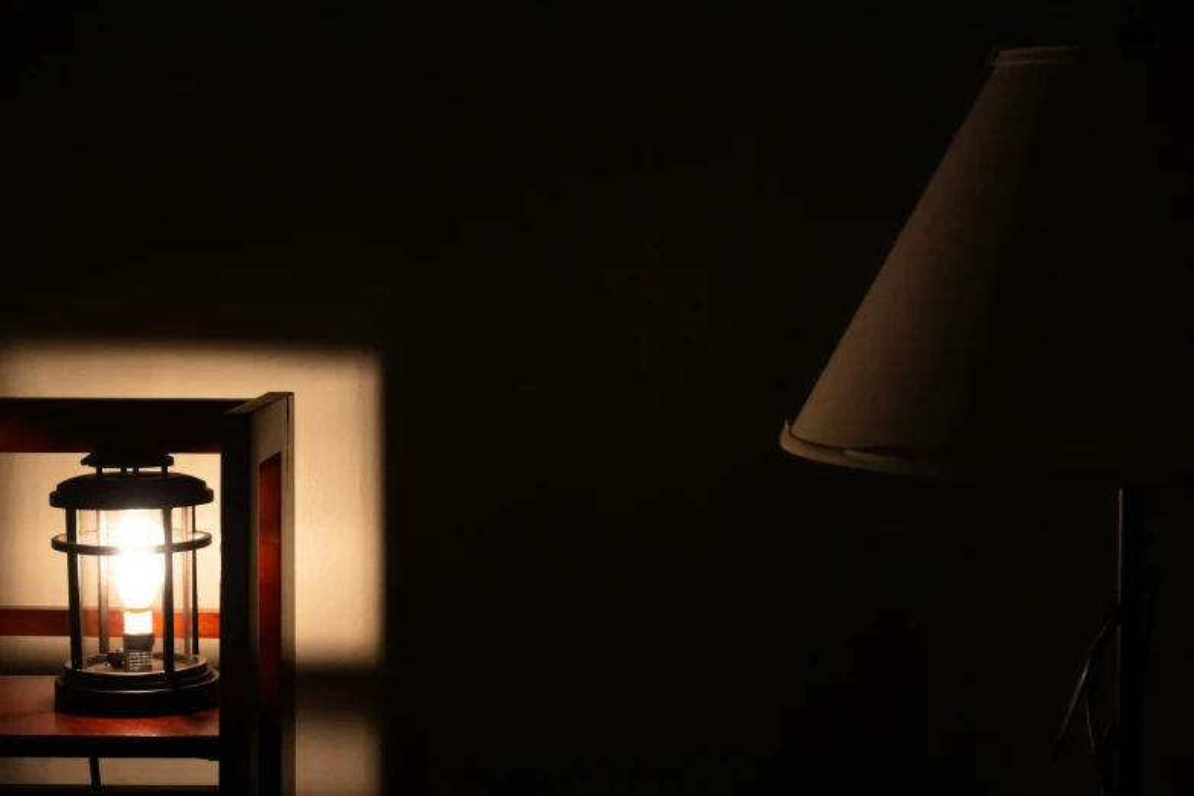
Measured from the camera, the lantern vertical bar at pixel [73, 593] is 1.6 m away.
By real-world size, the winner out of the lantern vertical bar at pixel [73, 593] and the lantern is the lantern.
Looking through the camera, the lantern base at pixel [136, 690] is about 1.6 m away.
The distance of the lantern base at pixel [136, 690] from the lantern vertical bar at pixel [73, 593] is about 0.1 m.
